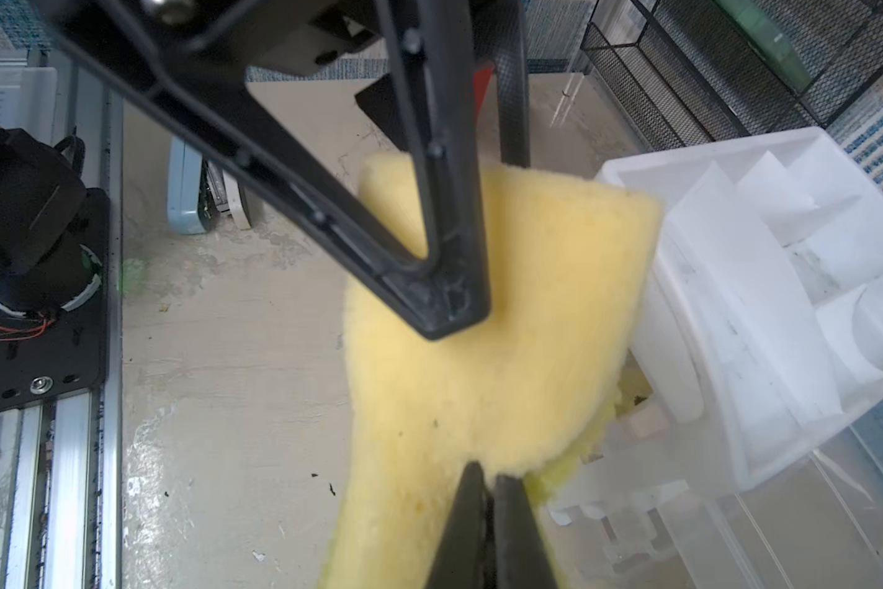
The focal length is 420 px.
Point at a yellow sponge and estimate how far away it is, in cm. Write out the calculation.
Pixel: (513, 347)
Edge pixels: (348, 385), (600, 431)
Size in pixels = √((600 − 348)² + (431 − 385)²) = 256 px
True size ≈ 6.4 cm
Distance from the camera = focal length × true size ÷ size in pixels = 420 × 6.4 ÷ 256 = 10.5 cm
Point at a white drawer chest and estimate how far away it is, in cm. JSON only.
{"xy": [772, 303], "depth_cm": 26.6}
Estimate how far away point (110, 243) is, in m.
0.411
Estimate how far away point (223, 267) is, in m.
0.430
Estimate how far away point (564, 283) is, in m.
0.101
